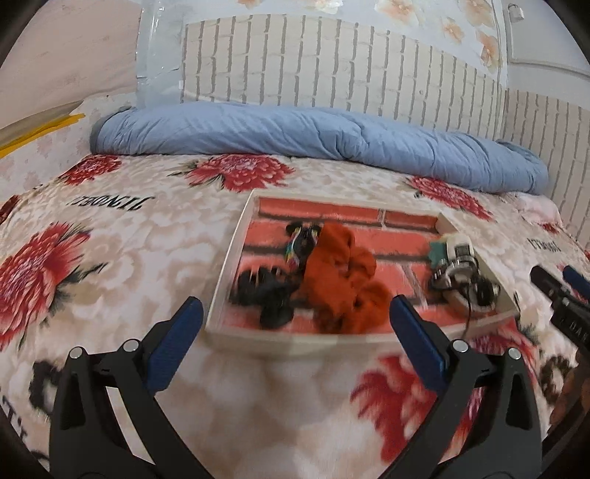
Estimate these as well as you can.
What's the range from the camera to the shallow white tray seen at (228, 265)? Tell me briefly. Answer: Looks like 20.5 centimeters.
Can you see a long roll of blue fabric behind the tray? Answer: Yes, a long roll of blue fabric lies behind the tray.
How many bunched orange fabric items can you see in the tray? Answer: There is one bunched orange fabric item in the tray.
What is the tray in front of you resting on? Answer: A cream cloth with red flowers.
